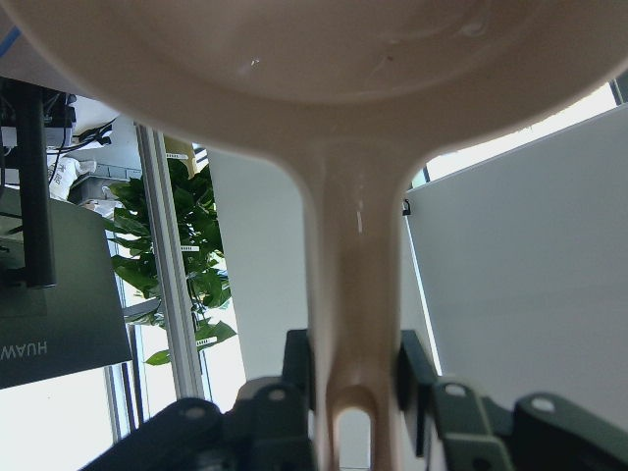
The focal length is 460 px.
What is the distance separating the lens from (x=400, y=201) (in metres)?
0.142

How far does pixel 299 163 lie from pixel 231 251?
1.996 meters

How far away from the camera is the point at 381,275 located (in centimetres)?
14.0

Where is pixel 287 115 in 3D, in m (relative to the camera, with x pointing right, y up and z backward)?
(-0.013, 0.043, -0.166)

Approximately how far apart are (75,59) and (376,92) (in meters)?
0.105

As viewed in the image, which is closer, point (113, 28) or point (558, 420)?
point (558, 420)

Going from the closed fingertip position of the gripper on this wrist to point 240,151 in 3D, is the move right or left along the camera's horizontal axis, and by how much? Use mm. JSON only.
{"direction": "left", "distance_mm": 37}

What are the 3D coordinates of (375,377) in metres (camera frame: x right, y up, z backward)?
(0.017, -0.044, -0.142)

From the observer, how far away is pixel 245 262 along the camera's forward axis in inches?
79.89

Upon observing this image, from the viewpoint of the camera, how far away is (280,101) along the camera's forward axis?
178 mm

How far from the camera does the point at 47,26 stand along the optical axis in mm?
136

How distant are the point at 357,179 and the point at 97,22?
0.102 meters

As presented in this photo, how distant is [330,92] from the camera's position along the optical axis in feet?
0.593

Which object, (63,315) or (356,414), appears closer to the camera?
(356,414)

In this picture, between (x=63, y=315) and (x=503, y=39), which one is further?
(x=63, y=315)

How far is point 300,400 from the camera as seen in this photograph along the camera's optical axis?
0.103m

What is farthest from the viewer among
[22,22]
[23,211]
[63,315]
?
[63,315]

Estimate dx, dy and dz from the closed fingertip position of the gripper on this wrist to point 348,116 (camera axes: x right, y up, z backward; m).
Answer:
(-0.002, 0.081, -0.006)

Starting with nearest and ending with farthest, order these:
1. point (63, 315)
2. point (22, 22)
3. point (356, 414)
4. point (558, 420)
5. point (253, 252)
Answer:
1. point (558, 420)
2. point (22, 22)
3. point (356, 414)
4. point (63, 315)
5. point (253, 252)

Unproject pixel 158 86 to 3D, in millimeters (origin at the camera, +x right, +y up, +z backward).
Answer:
(-56, 50, -156)

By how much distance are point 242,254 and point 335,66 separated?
1.906 meters

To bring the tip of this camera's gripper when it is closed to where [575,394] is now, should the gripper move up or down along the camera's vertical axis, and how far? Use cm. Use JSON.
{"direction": "down", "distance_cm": 44.7}

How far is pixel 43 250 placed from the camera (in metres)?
0.672

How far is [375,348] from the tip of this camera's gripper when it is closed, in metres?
0.019

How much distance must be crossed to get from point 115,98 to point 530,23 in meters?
0.145

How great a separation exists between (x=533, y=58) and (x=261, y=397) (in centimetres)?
14.1

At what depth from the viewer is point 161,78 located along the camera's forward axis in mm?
161
